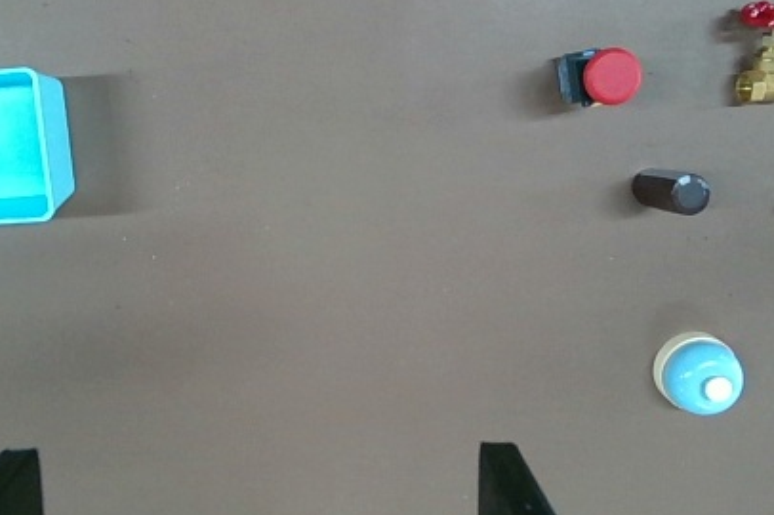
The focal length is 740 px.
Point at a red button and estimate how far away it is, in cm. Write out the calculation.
Location: (612, 71)
Edge pixels: (584, 76), (641, 76)
Apparent size = 641 - 584 = 57 px
Physical size: about 3.9 cm
Depth = focal length * physical size / apparent size = 740 * 3.9 / 57 = 50.6 cm
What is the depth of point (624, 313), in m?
0.602
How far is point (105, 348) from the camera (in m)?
0.611
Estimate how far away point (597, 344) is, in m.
0.606
